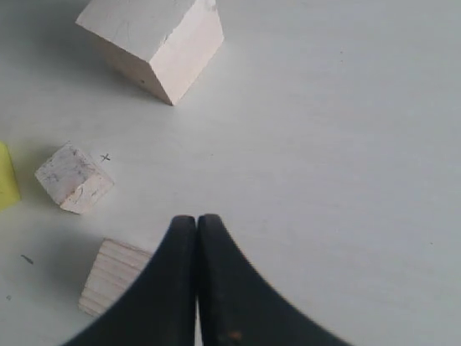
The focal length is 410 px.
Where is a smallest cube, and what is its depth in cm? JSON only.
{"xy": [70, 177], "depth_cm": 32.6}
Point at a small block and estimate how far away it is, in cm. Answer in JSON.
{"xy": [119, 264], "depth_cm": 28.6}
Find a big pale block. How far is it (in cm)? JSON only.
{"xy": [152, 17], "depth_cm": 31.9}
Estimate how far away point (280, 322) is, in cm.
6.7
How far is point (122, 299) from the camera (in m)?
0.076
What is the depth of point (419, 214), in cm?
30.1
